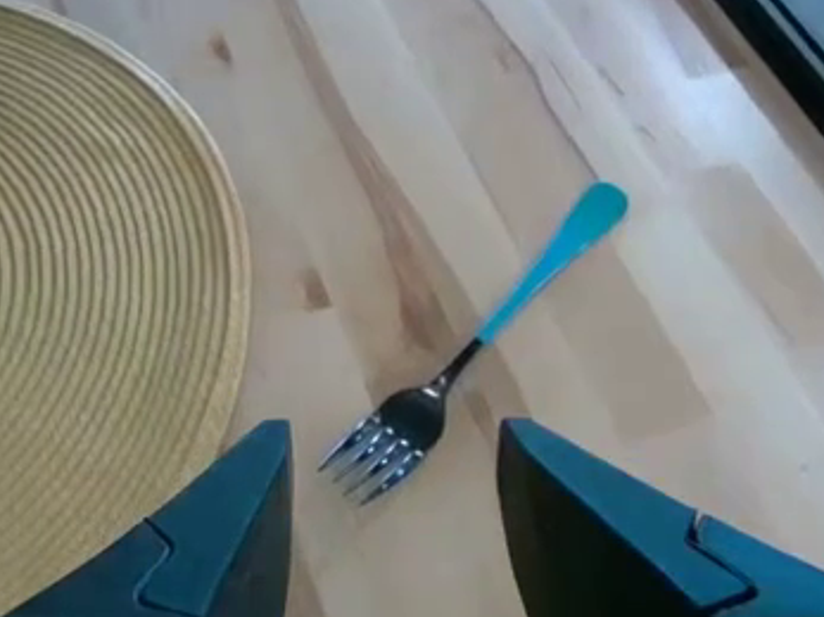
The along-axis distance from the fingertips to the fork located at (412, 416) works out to 17.4 cm.
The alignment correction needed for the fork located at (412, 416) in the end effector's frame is 1.7 cm right and 8.1 cm down.
